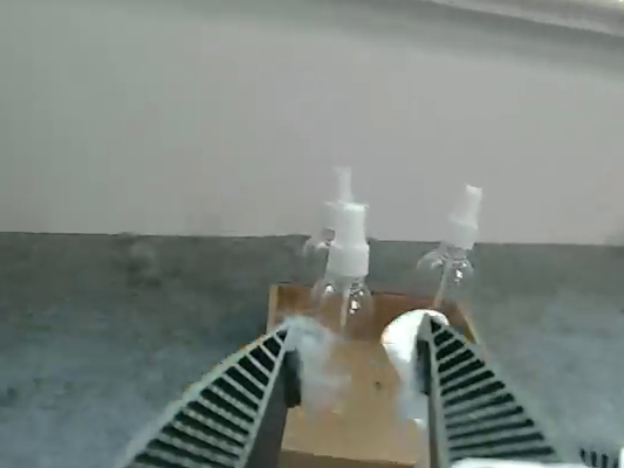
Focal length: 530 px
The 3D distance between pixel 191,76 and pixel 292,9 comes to one hundred one millimetres.
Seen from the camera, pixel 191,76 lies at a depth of four hundred fifty-eight millimetres.
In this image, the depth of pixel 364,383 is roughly three hundred seventy-six millimetres.
